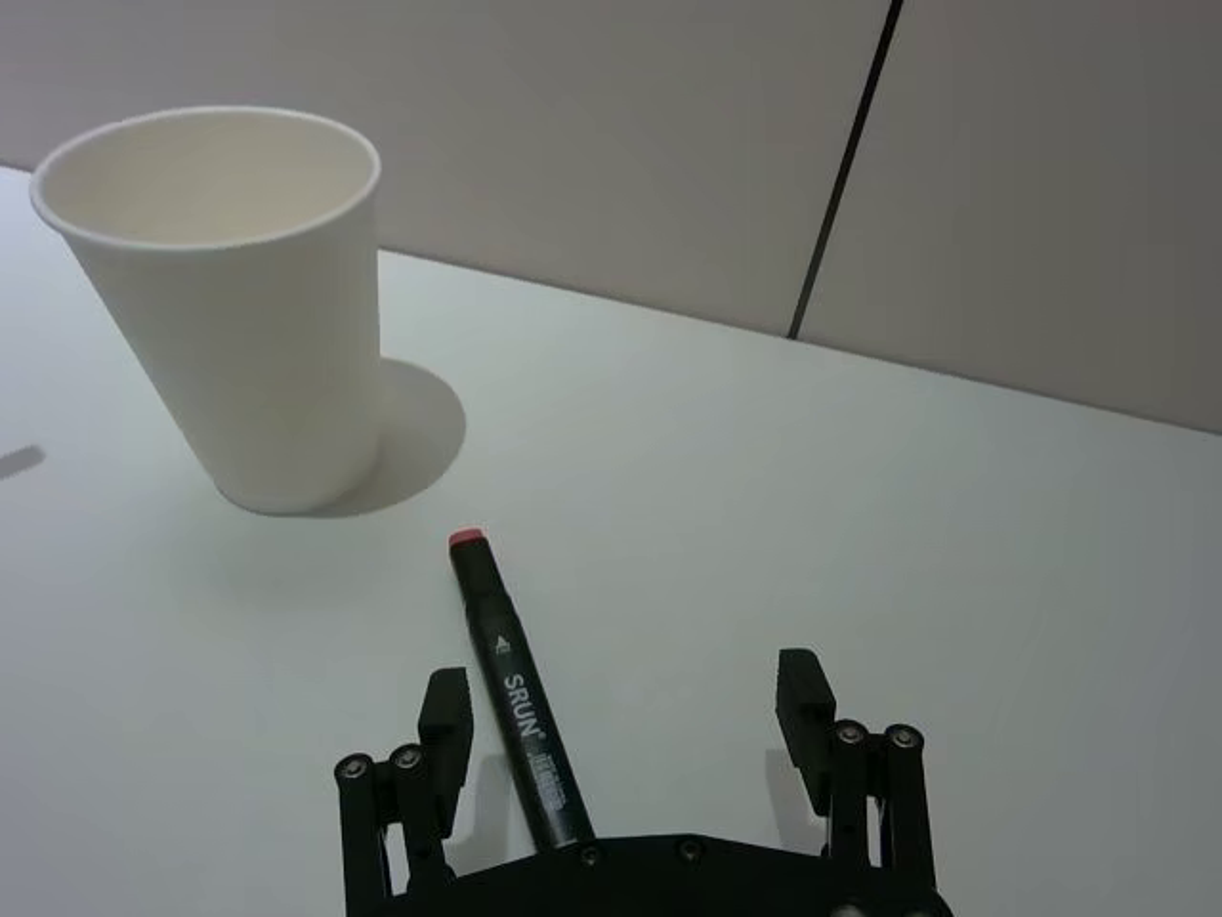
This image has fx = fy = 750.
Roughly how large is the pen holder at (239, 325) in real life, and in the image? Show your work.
Physical span ≈ 14.8 cm
Edges: (162, 114), (411, 496)
Span in the image = √((411 − 162)² + (496 − 114)²) = 456 px
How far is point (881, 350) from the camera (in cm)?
37.2
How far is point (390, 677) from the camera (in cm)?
23.7
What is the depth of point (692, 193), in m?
0.34
